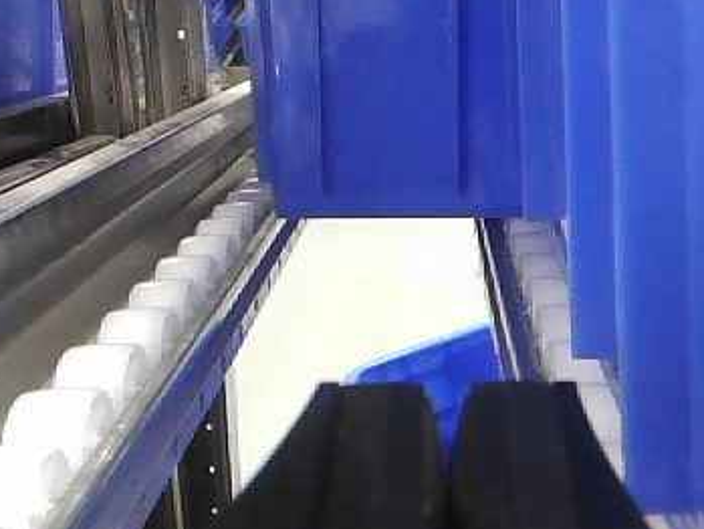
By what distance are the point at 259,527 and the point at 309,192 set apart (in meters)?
0.465

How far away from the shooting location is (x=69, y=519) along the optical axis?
31.6cm

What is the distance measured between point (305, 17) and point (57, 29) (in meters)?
0.540

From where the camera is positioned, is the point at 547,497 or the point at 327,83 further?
the point at 327,83

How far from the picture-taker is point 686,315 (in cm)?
18.0

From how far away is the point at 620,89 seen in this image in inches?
7.30

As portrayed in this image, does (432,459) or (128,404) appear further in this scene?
(128,404)

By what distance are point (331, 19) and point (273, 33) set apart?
31 mm

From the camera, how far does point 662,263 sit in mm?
181

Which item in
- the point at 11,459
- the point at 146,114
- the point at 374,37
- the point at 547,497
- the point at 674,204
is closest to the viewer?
the point at 547,497

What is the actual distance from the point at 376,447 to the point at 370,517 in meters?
0.012

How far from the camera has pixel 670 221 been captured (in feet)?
0.589

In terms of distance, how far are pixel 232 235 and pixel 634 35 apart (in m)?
0.386

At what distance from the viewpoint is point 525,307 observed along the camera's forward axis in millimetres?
462

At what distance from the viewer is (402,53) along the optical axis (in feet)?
1.654

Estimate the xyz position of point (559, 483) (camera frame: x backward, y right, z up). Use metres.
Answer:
(-0.091, 0.018, -0.019)

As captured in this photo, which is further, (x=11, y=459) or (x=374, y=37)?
(x=374, y=37)

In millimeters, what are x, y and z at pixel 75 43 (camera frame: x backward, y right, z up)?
(-844, -230, 185)

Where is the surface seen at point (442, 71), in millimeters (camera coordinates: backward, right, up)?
(-506, 46, 99)

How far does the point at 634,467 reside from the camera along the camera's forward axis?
19.0cm

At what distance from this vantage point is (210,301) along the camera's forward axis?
48.1 centimetres

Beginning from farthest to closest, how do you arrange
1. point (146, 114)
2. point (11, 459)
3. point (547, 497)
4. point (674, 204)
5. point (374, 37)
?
point (146, 114) > point (374, 37) > point (11, 459) > point (674, 204) > point (547, 497)
